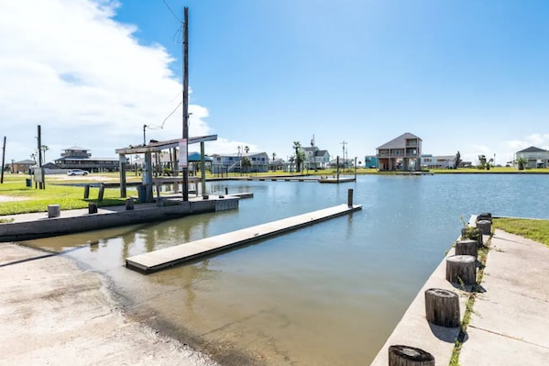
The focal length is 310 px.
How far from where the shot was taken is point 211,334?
5301 mm

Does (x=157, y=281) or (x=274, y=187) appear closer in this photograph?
(x=157, y=281)

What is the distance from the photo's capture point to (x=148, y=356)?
4.52 meters

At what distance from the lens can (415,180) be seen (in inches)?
2226

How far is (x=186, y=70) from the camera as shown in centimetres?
1796

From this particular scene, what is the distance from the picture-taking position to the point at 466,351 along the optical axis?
4.15 meters

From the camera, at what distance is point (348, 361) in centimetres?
472

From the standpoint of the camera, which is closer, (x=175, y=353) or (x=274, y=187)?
(x=175, y=353)

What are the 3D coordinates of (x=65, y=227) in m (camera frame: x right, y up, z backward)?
(-8.86, -1.91, -12.96)

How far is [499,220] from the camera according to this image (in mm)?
14018

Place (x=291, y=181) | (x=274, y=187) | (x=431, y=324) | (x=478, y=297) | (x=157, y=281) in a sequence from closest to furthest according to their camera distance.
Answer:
(x=431, y=324) < (x=478, y=297) < (x=157, y=281) < (x=274, y=187) < (x=291, y=181)

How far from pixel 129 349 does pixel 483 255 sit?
8.89 metres

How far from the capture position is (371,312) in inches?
251

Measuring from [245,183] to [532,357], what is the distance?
52.1 meters

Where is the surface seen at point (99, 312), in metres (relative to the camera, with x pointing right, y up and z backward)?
(-3.38, -2.50, -5.91)

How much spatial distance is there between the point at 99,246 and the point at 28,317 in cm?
612

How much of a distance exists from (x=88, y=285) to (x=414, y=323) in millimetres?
7092

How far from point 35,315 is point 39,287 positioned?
1.69m

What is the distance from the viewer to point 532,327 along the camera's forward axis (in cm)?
476

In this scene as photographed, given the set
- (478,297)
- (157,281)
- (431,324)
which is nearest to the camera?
(431,324)

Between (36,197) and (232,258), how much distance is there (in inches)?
671

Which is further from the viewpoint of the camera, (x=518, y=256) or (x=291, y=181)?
(x=291, y=181)

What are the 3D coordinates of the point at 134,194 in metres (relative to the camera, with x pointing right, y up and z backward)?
(-11.69, -0.93, -25.58)
